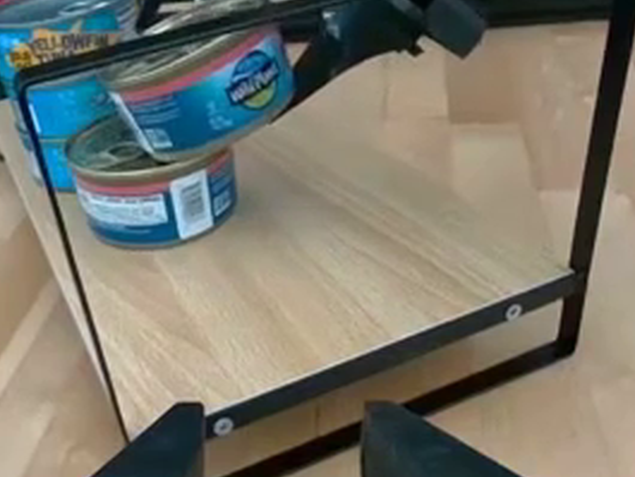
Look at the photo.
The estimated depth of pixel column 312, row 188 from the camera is 0.420 metres.
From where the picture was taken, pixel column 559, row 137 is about 0.540 metres away.
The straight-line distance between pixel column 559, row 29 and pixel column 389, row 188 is 0.374 metres.
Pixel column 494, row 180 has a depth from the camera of 0.500 metres.
